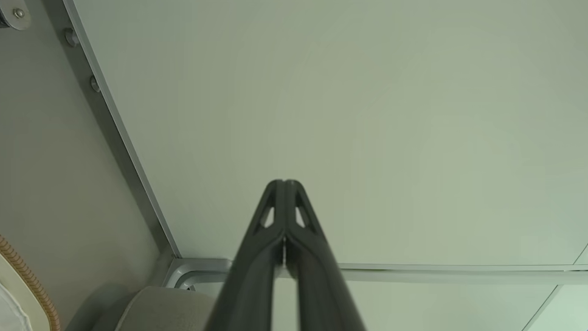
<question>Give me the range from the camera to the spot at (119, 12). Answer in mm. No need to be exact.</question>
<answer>about 509 mm</answer>
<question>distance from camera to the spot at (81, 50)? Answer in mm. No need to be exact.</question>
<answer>about 610 mm</answer>
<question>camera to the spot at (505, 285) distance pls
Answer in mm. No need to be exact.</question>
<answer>about 877 mm</answer>
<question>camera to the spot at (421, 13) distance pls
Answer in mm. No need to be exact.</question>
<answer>about 491 mm</answer>
